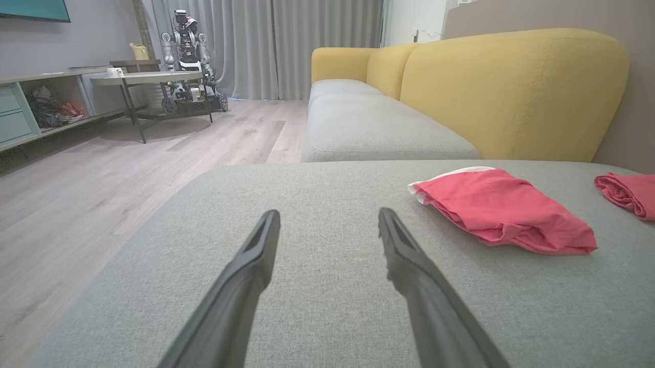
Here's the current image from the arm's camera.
Looking at this photo, what's the depth of point x=326, y=79?
283.0 cm
How far from the camera would you say point x=323, y=136 is?
82.3 cm
If I drew a straight line from point x=72, y=163 to point x=311, y=212, how long would it be?
195.8 cm
Give me the range from the camera to point x=545, y=318.
22.6 cm
From the camera, how far is point x=373, y=40?
351.6 cm
Next, the distance between point x=545, y=318 and point x=326, y=79.
288.9 cm
